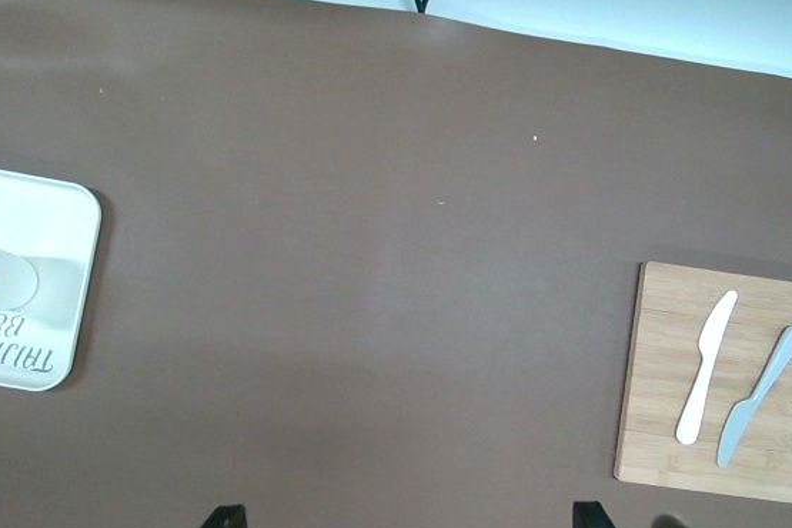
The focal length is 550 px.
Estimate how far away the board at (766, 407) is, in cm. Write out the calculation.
Physical size ≈ 23.6 cm
Opposite edges: (755, 496), (783, 281)
Size in pixels = √((783 − 755)² + (496 − 281)²) = 217 px
Depth = focal length × physical size ÷ size in pixels = 550 × 23.6 ÷ 217 = 59.8 cm
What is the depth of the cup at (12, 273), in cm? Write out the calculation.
Physical size ≈ 5.7 cm
Opposite edges: (12, 254), (12, 308)
Size in pixels = 308 − 254 = 54 px
Depth = focal length × physical size ÷ size in pixels = 550 × 5.7 ÷ 54 = 58.1 cm
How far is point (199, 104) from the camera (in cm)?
59.4
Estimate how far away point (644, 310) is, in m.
0.59
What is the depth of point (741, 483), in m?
0.59
